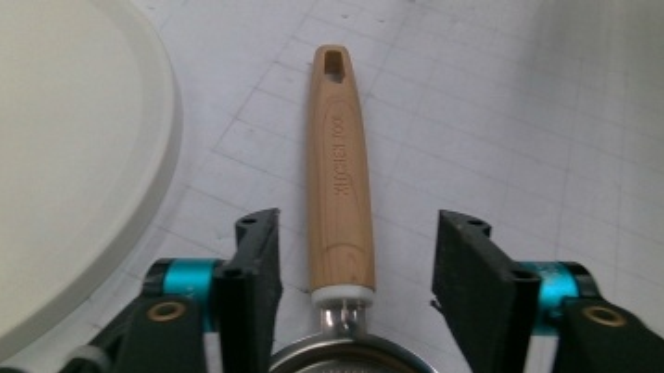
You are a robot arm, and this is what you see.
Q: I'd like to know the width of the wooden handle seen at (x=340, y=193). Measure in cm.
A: 2.1
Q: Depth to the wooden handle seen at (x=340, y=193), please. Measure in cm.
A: 13.9
